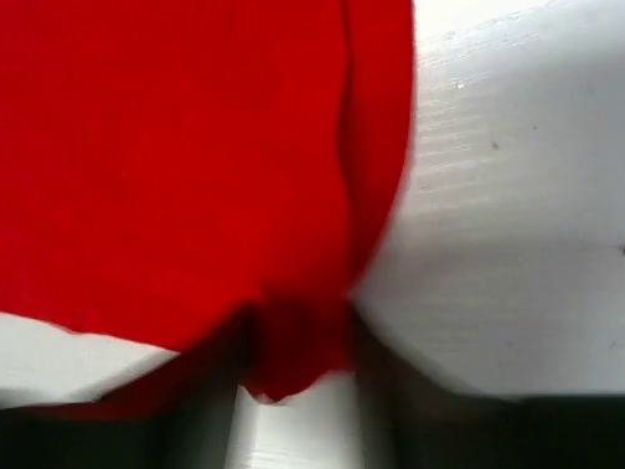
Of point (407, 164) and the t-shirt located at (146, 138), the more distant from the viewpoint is the t-shirt located at (146, 138).
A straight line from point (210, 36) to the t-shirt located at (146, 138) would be 4 cm long.
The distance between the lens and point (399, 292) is 14 cm.
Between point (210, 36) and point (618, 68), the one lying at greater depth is point (210, 36).
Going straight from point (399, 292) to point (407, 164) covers 4 cm.
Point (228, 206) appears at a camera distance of 15 cm.
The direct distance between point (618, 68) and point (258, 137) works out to 9 cm.
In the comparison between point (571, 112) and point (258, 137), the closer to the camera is point (571, 112).
